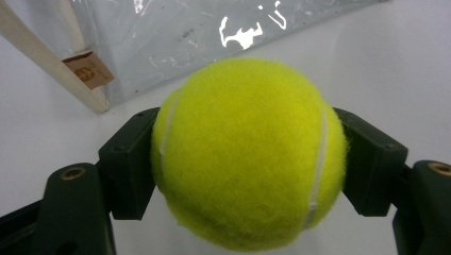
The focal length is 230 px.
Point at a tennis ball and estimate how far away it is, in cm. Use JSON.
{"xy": [248, 153], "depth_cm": 6.6}
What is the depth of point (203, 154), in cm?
6.8
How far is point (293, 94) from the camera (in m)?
0.073
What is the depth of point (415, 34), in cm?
17.1
